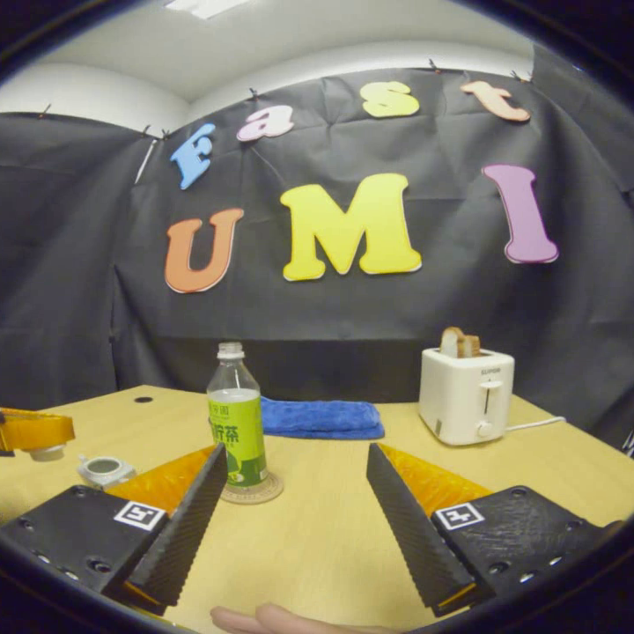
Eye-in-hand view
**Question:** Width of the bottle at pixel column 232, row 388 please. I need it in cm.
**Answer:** 5.7 cm.

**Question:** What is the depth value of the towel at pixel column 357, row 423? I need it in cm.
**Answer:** 49.3 cm.

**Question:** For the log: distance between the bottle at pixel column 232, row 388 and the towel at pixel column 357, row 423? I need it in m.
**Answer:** 0.290 m.

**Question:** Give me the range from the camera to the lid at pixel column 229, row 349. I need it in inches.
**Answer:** 12.2 in.

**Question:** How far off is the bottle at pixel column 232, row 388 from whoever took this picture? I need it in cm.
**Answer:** 29.1 cm.

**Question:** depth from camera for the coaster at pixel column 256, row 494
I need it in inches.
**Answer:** 11.6 in.

